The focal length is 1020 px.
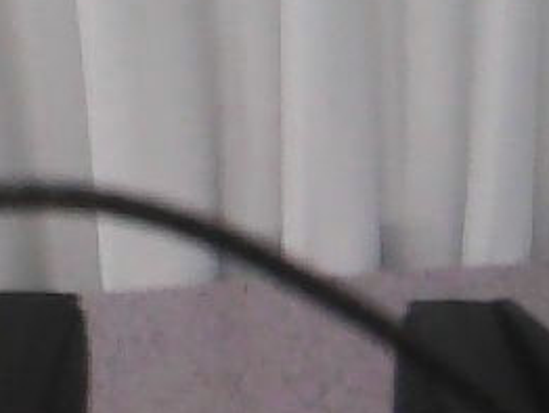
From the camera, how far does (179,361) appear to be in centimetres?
66.9

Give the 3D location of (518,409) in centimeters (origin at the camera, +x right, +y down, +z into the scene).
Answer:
(2.1, 1.8, 9.3)

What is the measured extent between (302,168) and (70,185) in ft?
0.517

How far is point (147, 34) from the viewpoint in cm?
65.2

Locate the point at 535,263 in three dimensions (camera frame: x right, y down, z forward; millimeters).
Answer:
(188, 40, 754)

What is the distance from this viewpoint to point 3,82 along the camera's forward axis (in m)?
0.689

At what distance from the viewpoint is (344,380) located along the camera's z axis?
2.116 feet

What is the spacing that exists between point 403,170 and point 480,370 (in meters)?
0.653

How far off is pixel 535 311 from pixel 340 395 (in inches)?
6.18

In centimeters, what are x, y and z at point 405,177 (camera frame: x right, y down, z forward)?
(9.5, -2.2, 74.9)

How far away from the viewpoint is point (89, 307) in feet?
2.391

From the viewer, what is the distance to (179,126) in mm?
691

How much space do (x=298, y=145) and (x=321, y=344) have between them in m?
0.133

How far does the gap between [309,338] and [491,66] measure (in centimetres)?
21.5

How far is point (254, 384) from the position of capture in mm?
647

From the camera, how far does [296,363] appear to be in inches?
26.06

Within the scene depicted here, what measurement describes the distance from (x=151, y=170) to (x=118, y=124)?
0.044 metres

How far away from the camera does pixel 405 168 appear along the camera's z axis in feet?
2.447
